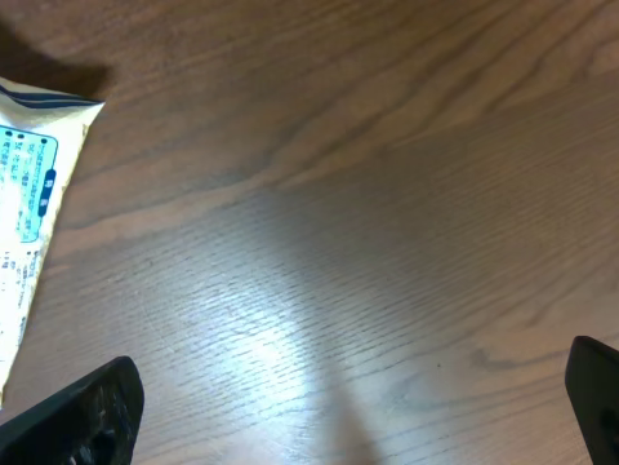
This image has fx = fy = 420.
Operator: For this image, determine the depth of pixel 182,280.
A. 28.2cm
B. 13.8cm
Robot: A.
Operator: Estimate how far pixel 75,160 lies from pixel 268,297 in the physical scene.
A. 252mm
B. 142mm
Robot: B.
